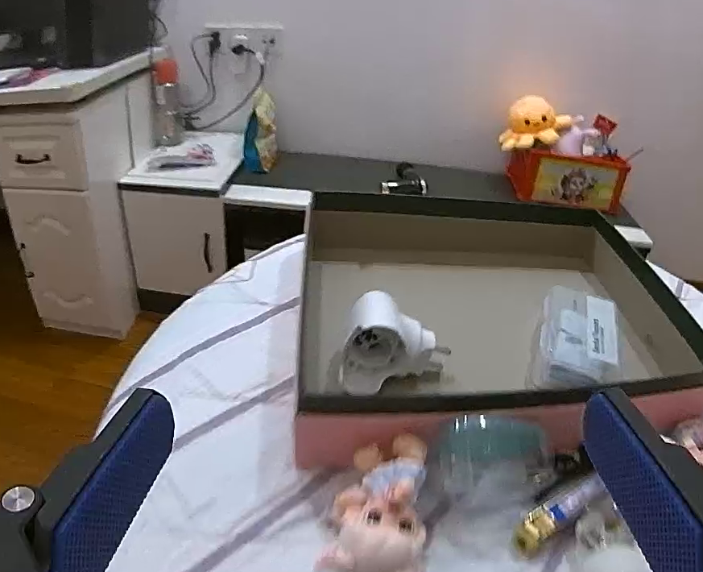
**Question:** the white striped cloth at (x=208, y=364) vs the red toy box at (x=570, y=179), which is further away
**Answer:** The red toy box.

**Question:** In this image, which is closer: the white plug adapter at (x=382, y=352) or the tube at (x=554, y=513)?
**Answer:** The tube.

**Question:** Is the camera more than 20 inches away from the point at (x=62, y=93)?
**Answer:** Yes.

